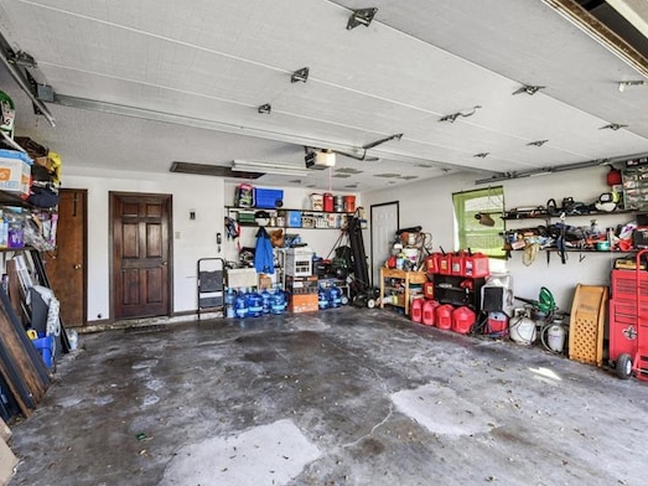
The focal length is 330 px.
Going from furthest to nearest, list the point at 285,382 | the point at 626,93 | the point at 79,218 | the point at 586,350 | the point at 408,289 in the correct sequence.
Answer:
the point at 408,289 → the point at 79,218 → the point at 586,350 → the point at 285,382 → the point at 626,93

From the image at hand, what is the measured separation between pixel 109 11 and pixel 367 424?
2941mm

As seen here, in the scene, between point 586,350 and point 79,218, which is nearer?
point 586,350

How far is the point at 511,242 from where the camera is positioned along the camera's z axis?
16.8 ft

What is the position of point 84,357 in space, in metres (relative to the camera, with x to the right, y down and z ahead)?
(-2.85, 1.37, 3.83)

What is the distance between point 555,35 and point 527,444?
8.17 feet

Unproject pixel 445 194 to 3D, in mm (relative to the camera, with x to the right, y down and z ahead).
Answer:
(2231, -902, 6176)

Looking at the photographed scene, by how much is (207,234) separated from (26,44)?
4341 mm

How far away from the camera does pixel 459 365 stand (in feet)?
12.3

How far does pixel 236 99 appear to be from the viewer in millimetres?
2454

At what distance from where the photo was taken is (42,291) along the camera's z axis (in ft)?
11.1

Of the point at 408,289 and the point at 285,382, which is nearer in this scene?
the point at 285,382

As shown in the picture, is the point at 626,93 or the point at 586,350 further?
the point at 586,350

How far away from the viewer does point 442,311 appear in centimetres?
534

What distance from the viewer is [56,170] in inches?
135

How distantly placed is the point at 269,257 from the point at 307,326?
187 centimetres

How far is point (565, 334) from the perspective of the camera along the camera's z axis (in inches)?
168

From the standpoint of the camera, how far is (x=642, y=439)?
2.40m

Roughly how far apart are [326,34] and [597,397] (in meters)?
3.70

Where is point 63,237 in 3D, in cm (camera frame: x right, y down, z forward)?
(-399, -8, 491)

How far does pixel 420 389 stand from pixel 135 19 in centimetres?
340

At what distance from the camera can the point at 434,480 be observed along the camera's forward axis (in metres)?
1.94

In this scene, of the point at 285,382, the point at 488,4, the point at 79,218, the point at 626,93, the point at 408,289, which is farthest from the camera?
the point at 408,289
